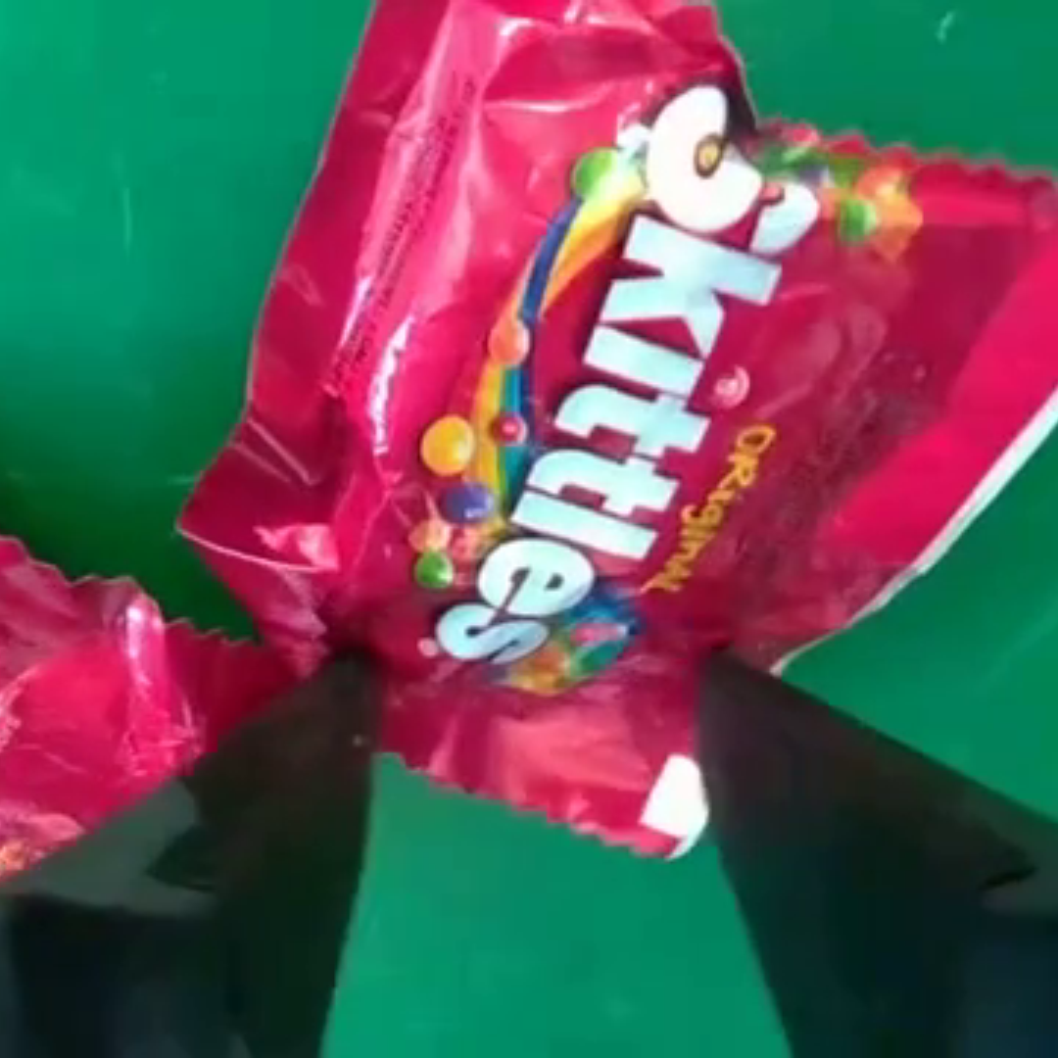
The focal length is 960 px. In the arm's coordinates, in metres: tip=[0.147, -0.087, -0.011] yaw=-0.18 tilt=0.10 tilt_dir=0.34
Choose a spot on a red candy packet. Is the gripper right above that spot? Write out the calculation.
Red candy packet: at (683, 339)
Spot straight below the gripper: (546, 702)
Offset right in the picture ≈ 0.007 m
Offset up in the picture ≈ 0.043 m
Picture right, in the arm's axes = (cos(yaw), sin(yaw)) = (cos(-0.18), sin(-0.18)) = (0.984, -0.179)
Picture up, in the arm's axes = (-sin(yaw), cos(yaw)) = (0.179, 0.984)
Move = offset right × picture right + offset up × picture up = 0.007 × (0.984, -0.179) + 0.043 × (0.179, 0.984) = (0.015, 0.041) m
Target = tip + move = (0.147, -0.087) + (0.015, 0.041) = (0.162, -0.046) m
Length of the move = √(0.015² + 0.041²) = 0.044 m
Lined up (within 0.02 m)? 0.044 ≥ 0.02, so no
